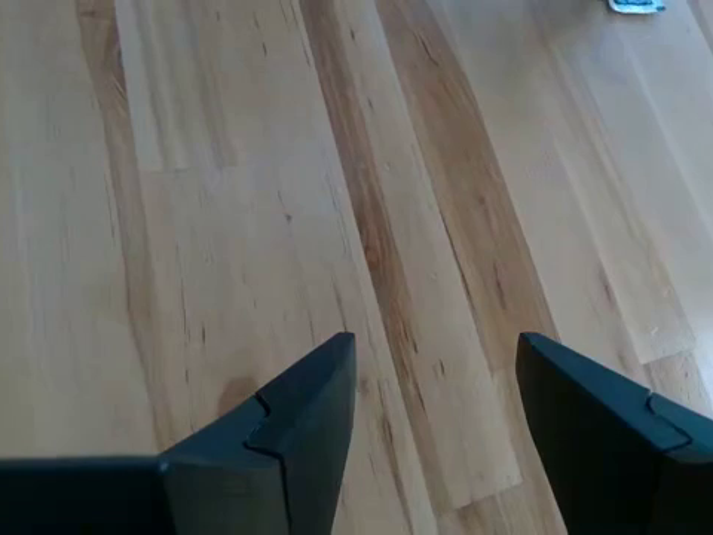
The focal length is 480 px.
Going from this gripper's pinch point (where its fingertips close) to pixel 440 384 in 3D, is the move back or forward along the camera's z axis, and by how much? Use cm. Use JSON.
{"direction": "forward", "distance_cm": 10.5}

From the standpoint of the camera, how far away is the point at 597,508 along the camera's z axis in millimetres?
69

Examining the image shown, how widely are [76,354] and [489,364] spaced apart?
0.169 meters

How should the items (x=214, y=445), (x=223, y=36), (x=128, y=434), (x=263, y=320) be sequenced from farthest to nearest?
(x=223, y=36) → (x=263, y=320) → (x=128, y=434) → (x=214, y=445)

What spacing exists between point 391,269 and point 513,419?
8.9cm

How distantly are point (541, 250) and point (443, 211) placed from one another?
58 mm

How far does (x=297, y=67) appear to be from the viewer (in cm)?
24.7

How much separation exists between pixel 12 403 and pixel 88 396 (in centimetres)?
2.3

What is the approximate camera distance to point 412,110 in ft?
0.840

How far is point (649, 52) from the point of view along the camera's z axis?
0.323 m

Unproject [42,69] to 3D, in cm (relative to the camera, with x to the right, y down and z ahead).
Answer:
(-13.3, -8.5, 21.6)

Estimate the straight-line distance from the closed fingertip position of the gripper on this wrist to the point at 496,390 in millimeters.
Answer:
125

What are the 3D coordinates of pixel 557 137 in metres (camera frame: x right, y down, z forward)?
(0.120, -0.077, 0.275)

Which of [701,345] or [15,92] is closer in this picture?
[15,92]

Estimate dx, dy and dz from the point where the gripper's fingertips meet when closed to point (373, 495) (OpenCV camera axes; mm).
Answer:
(-13, 73, 85)

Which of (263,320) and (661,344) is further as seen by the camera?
(661,344)

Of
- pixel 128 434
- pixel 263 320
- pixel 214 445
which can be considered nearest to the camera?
pixel 214 445

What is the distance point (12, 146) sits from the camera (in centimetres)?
20.3

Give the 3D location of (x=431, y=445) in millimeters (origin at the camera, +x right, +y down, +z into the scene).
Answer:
(33, 76, 204)

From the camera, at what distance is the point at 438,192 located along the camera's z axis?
24.4 cm

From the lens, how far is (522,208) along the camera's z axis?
0.830ft

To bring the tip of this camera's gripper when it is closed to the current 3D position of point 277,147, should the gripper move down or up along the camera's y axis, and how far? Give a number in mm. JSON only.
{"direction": "up", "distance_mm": 75}

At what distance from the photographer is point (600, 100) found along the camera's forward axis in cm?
29.4

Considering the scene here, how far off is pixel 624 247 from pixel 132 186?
0.831 feet

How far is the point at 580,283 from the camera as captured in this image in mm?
247

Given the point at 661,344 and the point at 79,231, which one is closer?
the point at 79,231

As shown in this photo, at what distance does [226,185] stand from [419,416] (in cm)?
13.3
